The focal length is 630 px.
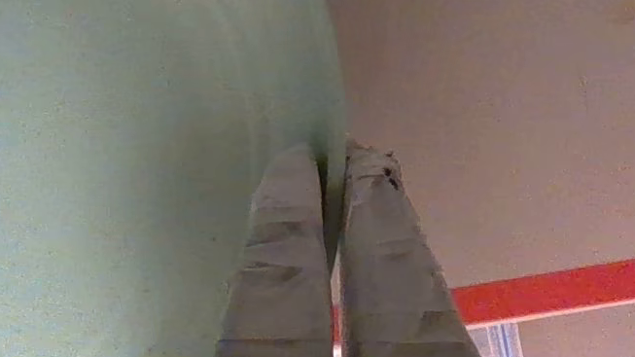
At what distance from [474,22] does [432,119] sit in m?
0.028

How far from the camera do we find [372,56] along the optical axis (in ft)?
0.523

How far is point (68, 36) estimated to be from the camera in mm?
149

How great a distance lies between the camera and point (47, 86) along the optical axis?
0.149m

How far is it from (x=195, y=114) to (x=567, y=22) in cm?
9.7

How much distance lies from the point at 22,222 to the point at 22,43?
0.144ft

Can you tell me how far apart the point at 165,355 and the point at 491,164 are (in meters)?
0.091

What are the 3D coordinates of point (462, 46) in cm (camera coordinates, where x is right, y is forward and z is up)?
(3.6, 16.1, 3.3)

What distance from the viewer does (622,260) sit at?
153 mm

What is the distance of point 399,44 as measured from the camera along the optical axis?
160mm

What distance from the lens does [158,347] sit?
5.75 inches

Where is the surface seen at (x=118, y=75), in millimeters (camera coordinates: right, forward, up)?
(-48, 149, 25)

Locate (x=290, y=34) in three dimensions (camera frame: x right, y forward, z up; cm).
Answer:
(-0.6, 13.8, 3.1)

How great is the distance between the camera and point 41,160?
0.489 feet

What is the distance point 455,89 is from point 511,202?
31 millimetres

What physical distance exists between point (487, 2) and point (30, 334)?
0.465ft

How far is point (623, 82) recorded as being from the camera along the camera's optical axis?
0.161 meters

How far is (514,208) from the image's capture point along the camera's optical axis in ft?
0.506
